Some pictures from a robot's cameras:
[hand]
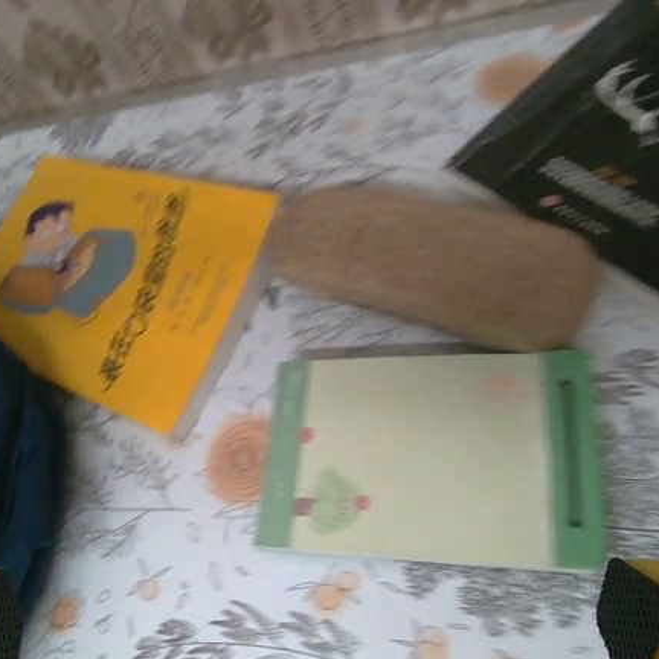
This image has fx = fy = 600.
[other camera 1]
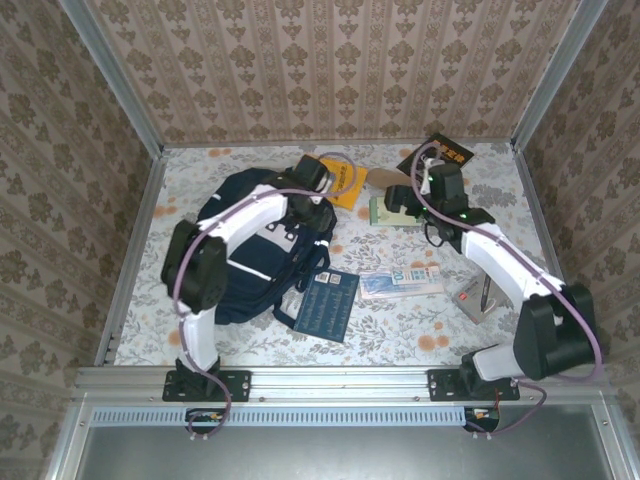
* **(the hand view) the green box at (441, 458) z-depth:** 0.26 m
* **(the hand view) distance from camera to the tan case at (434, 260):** 0.27 m
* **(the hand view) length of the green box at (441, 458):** 0.14 m
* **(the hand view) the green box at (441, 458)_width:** 0.09 m
